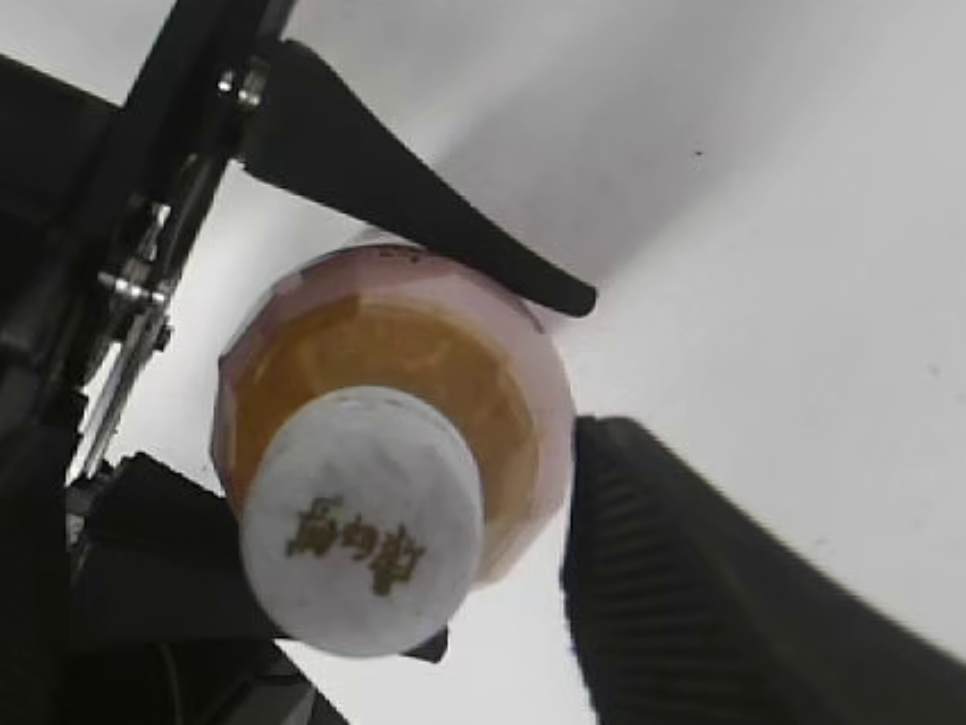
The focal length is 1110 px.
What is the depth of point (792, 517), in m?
0.34
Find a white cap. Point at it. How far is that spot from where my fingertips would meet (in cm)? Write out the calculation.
Where the fingertips would meet: pixel (319, 507), depth ≈ 12.1 cm
White cap: pixel (362, 503), depth ≈ 13.4 cm
Ahead = object depth − fingertip depth = 13.4 − 12.1 = 1.3 cm
Right of the fingertips ≈ 0.5 cm
Down from the fingertips ≈ 0.2 cm
Total distance = √(ahead² + right² + down²) = √(1.3² + 0.5² + 0.2²) = 1.4 cm
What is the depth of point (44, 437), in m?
0.11
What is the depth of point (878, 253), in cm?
33.5
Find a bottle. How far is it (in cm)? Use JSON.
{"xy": [394, 407], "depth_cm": 14.2}
